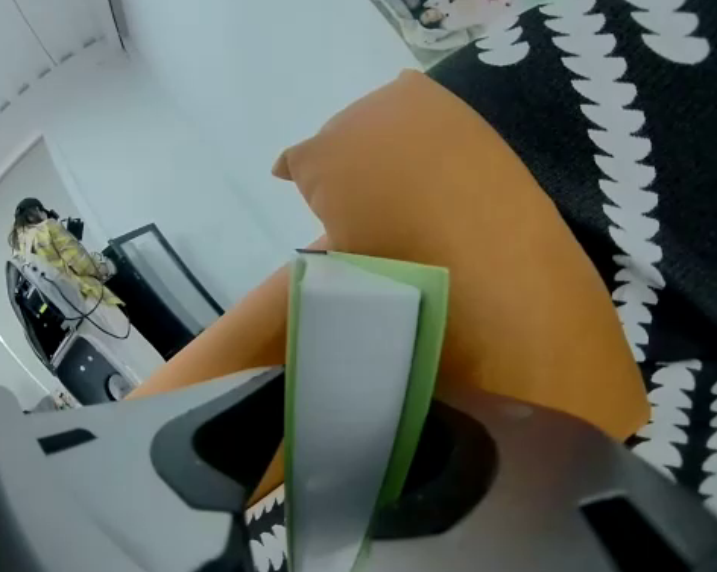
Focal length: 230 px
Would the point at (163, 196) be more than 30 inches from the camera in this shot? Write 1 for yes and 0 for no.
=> 1
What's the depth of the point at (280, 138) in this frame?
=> 46.0 inches
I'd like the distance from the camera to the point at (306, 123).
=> 43.0 inches
